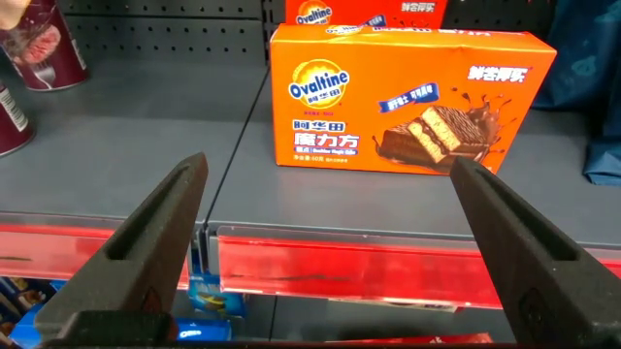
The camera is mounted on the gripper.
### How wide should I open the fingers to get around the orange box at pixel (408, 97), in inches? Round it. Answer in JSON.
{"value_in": 4}

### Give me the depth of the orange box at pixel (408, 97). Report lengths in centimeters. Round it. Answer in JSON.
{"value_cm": 24}

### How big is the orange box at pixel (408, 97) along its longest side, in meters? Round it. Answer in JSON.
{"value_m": 0.19}

